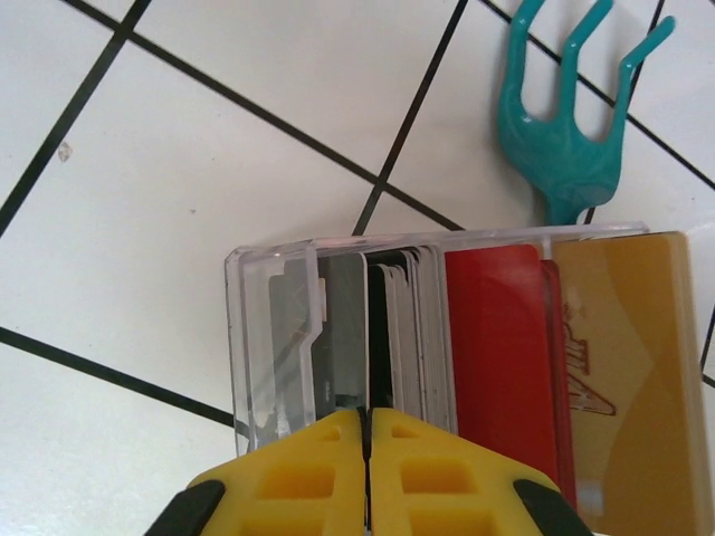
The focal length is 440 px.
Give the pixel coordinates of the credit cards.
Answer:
(497,346)

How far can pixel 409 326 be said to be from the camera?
4.12 inches

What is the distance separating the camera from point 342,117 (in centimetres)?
16.6

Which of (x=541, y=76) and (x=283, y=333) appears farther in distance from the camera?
(x=541, y=76)

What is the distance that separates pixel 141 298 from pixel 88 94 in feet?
0.217

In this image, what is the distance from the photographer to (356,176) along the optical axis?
167 millimetres

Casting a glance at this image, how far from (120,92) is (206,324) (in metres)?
0.080

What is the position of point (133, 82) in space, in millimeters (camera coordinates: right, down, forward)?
(-72, -62, 142)

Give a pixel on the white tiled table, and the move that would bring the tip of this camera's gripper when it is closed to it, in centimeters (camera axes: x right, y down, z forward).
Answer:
(168, 168), offset (-6.4, -6.9, 5.1)

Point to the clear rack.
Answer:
[251, 324]

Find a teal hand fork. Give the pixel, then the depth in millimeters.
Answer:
(575, 151), 194 millimeters

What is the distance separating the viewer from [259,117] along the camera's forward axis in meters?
0.155

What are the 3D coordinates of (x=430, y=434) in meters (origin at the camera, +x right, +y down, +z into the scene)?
(0.013, 0.028, 0.077)

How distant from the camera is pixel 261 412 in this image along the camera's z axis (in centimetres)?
14.7

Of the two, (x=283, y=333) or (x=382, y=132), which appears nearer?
(x=283, y=333)

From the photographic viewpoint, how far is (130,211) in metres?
0.139

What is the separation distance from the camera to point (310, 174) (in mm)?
161

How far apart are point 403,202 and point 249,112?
6.6cm

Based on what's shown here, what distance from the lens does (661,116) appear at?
0.747ft

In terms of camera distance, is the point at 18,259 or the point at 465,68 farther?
the point at 465,68

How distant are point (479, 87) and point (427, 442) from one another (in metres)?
0.163
